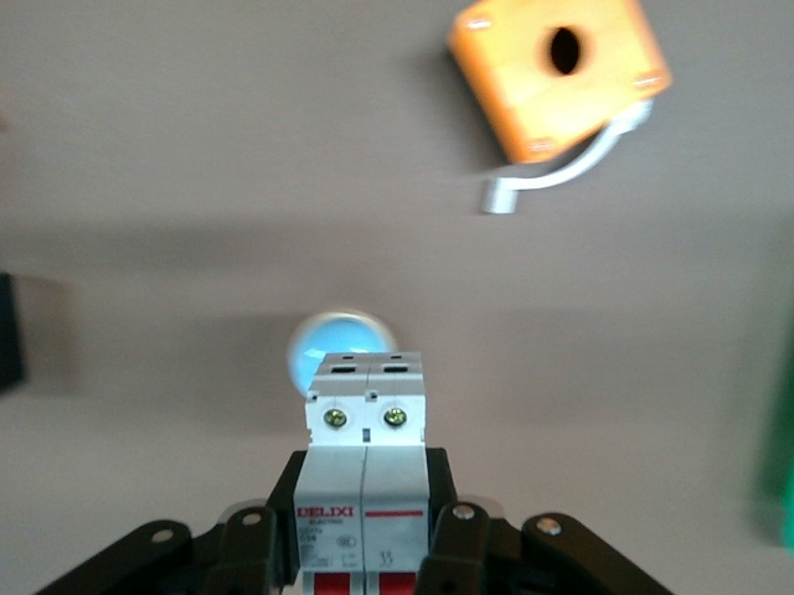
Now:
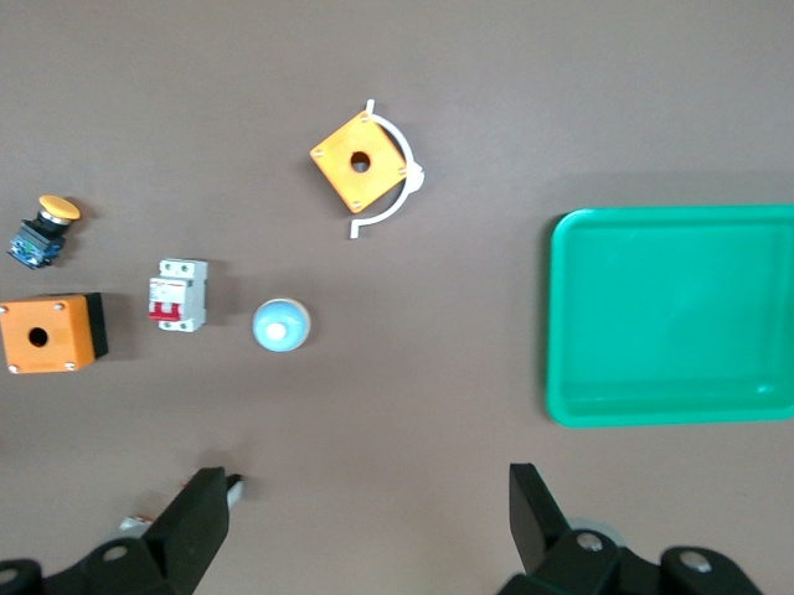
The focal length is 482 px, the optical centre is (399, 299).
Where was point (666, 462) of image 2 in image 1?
out of view
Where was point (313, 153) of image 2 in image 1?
[467, 22]
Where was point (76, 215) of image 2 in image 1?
out of view
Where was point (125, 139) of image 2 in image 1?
out of view
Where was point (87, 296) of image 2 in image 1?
out of view
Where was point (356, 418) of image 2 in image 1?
hidden
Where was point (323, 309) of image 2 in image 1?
[421, 335]
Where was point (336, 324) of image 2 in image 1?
[442, 363]
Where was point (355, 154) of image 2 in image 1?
[555, 32]
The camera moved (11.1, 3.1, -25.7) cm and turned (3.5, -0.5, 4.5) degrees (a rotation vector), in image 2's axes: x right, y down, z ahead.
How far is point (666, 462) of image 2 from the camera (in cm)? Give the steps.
Same point in image 1: out of view, so can't triangulate
Depth ≈ 62.5 cm
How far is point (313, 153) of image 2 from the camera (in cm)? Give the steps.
Same point in image 1: (467, 22)
Lens distortion: small
With the camera's turn undone = (467, 22) rotated by (-3.5, 0.5, -4.5) degrees = (449, 55)
Parallax in x = 449 - 313 = 136 px
Pixels from centre = 449 - 399 = 50 px
Depth = (focal length × move right - pixels from centre × move ahead) / parallax = (482 × 11.1 - 50 × (-25.7)) / 136 = (5350.2 - (-1285)) / 136 = 6635.2 / 136 = 48.8 cm
